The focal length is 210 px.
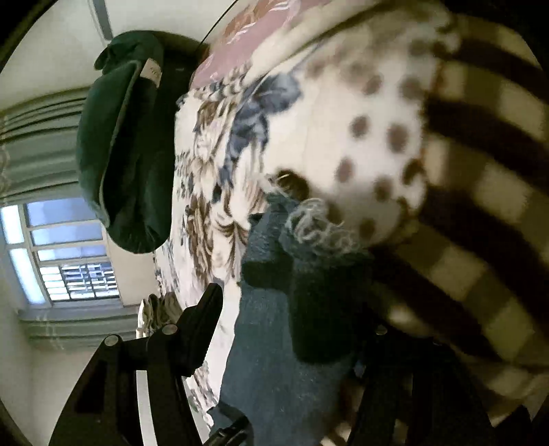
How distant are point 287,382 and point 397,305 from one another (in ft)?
0.191

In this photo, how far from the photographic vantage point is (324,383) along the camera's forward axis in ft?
0.225

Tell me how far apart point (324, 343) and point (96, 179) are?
0.486 m

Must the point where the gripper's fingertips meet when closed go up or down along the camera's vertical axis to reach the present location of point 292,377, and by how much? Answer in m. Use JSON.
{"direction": "down", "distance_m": 0.026}

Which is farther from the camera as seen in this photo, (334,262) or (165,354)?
(334,262)

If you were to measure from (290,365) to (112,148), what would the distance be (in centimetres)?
47.9

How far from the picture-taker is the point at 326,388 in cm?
6.8

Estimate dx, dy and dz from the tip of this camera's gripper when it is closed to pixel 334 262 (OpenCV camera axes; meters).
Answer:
(0.022, -0.025, -0.052)

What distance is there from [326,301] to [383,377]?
0.038 metres

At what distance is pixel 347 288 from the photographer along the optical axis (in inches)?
3.04

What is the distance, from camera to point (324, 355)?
0.073 metres

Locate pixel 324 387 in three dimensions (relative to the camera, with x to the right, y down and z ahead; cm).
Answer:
(2.1, 6.5, 6.8)

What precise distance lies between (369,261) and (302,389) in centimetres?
6.2

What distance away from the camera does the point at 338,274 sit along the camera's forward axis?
0.253 feet

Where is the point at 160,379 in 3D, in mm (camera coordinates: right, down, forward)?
(-34, 44, 44)

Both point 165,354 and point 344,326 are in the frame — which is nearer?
point 165,354

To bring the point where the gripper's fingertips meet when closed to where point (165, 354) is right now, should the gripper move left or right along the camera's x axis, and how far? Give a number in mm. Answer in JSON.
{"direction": "left", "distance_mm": 38}

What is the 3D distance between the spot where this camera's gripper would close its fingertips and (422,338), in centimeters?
9.1

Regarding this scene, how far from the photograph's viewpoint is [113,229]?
15.11 inches

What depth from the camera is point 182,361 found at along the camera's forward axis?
2.42 inches

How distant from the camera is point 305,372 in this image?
0.073 metres

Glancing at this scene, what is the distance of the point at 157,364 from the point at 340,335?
6.9 cm

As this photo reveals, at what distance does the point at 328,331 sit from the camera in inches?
2.98

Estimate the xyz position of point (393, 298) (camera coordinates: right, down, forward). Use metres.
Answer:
(0.051, 0.029, 0.076)
